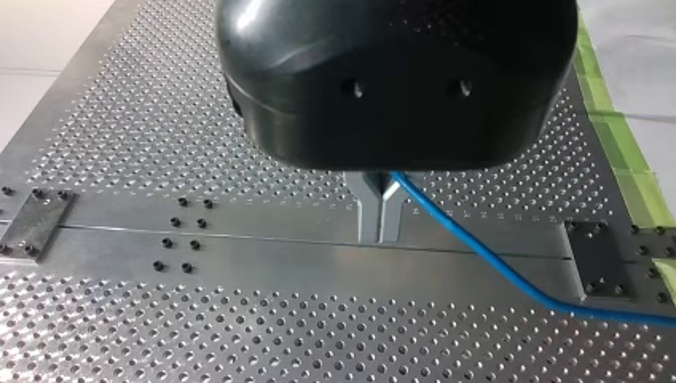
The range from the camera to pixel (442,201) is 0.59 m.
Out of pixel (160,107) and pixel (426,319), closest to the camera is pixel (426,319).
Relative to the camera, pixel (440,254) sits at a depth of 0.53 m.
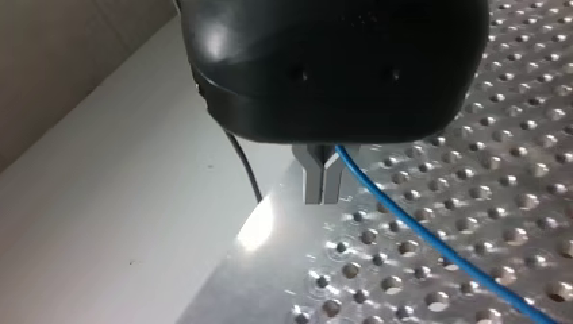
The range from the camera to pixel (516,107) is 0.23 m.
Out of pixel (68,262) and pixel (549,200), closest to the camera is pixel (549,200).
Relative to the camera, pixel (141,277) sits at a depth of 1.19 m.
